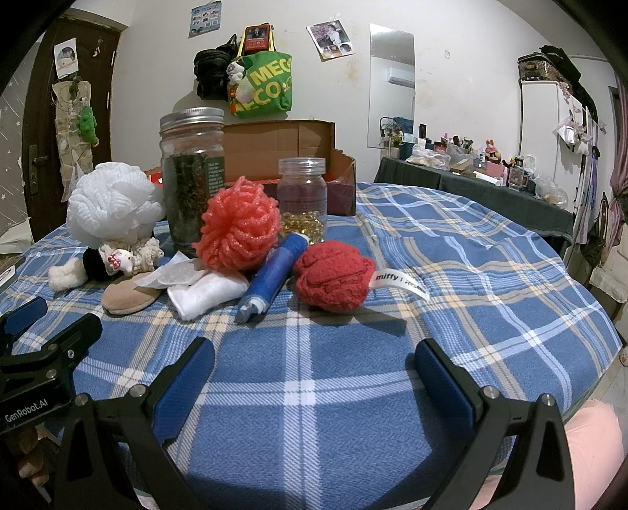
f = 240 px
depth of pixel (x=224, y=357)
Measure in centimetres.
about 10.5 centimetres
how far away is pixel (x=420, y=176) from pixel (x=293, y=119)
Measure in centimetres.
about 78.3 centimetres
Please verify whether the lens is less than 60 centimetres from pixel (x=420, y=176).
no
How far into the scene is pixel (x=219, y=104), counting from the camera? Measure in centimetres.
about 105.1 centimetres
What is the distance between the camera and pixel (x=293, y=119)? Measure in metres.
about 1.147 metres
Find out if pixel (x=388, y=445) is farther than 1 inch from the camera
yes
